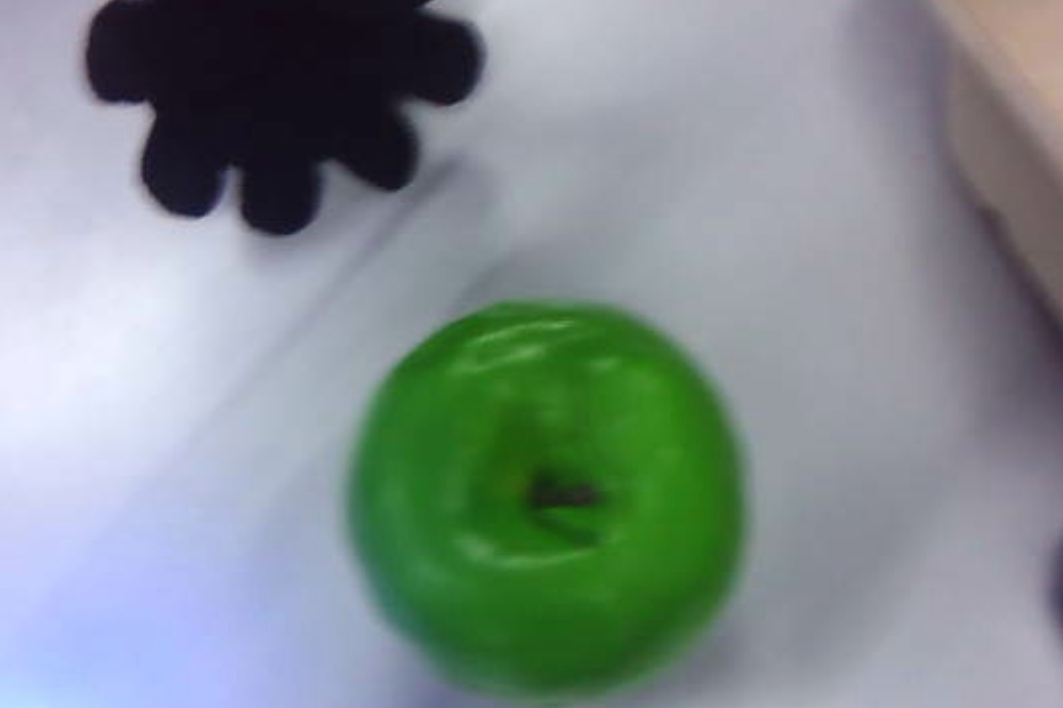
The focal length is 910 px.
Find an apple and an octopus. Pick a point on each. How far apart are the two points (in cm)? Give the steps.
Apple: pixel (546, 498), depth: about 16.6 cm
Octopus: pixel (281, 77), depth: about 21.4 cm
Difference across the image: about 11.3 cm
Depth difference = 21.4 - 16.6 = 4.8 cm
Straight-line distance = sqrt(difference across the image^2 + depth difference^2) = sqrt(11.3^2 + 4.8^2) = 12.3 cm
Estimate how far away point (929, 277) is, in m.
0.234
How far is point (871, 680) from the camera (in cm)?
21.8
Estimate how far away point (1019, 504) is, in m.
0.224
